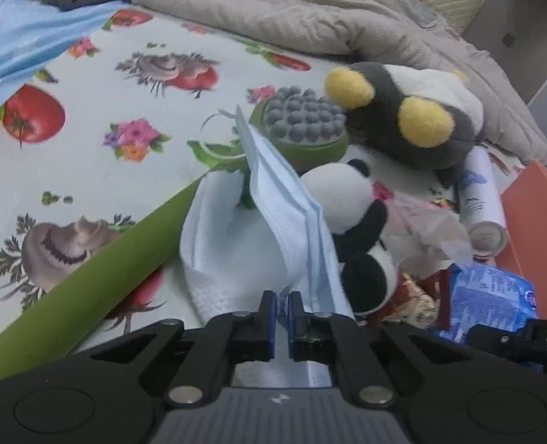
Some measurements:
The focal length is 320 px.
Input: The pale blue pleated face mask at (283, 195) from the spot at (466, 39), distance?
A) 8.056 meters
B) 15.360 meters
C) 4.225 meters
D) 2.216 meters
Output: D
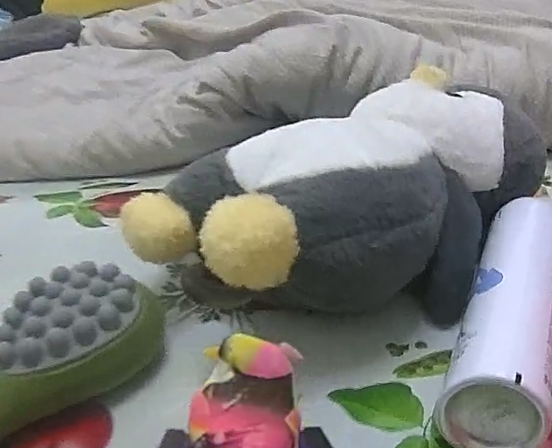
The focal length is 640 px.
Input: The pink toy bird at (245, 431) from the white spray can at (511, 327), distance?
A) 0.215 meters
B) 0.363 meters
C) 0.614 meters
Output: A
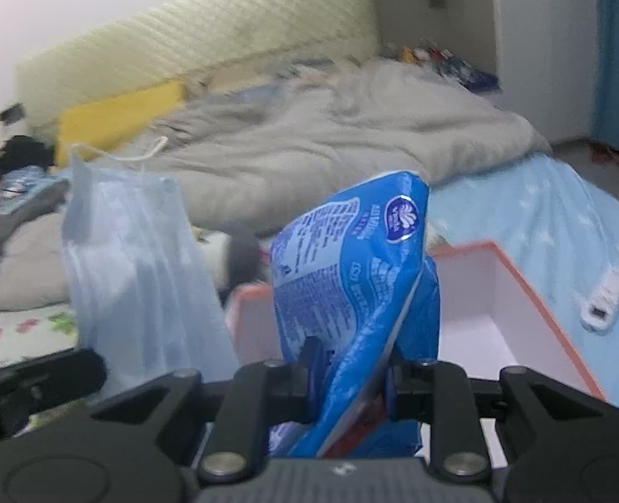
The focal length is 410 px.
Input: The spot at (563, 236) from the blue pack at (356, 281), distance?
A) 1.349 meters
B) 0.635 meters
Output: B
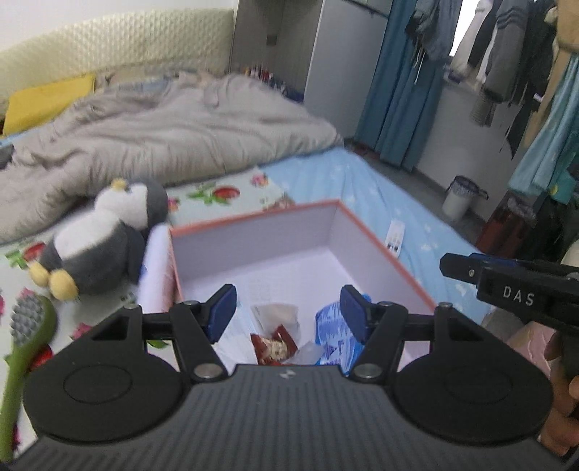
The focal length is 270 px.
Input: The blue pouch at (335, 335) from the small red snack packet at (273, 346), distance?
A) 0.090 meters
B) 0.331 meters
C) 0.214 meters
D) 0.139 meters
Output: A
